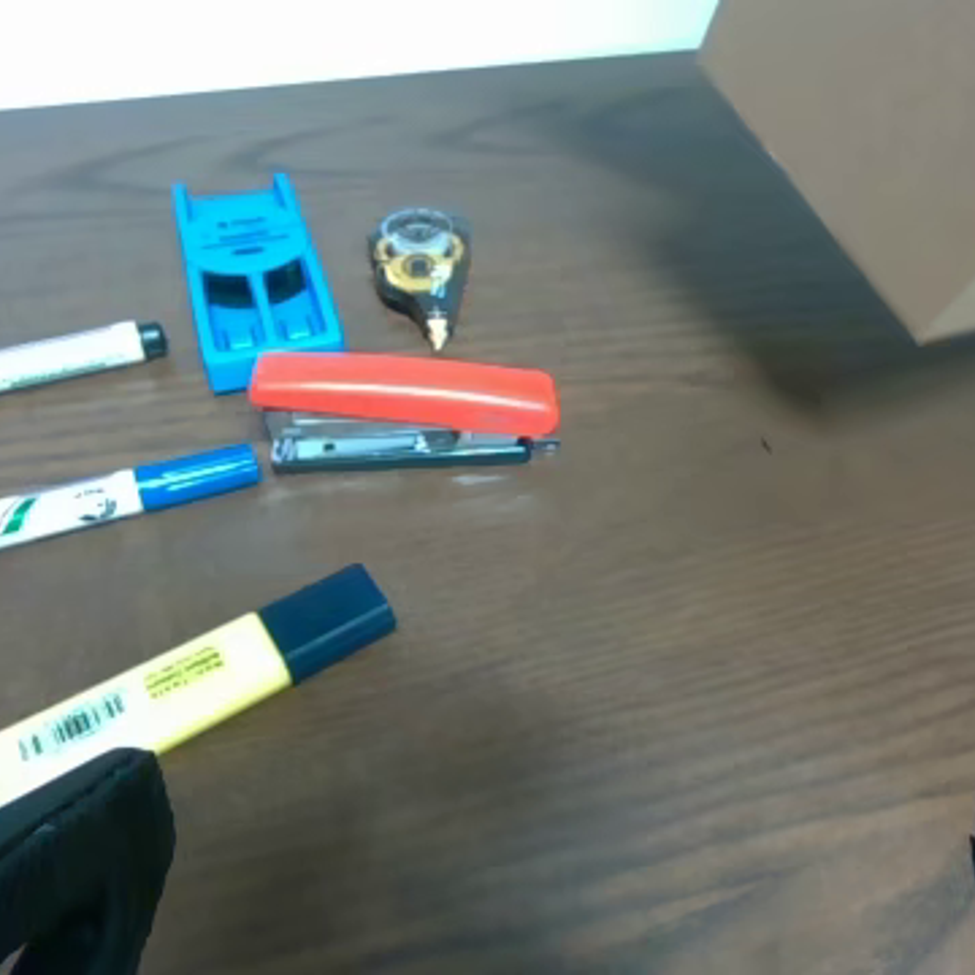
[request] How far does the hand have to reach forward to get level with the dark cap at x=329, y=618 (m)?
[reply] 0.139 metres
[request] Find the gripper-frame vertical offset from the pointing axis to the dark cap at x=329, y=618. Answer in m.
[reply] down: 0.072 metres
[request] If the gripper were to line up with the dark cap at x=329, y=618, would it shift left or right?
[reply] left
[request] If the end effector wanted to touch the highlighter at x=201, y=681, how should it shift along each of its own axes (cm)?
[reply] left: 9.8 centimetres; down: 7.8 centimetres; forward: 11.8 centimetres
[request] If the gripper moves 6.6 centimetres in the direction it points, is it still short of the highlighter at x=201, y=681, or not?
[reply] yes
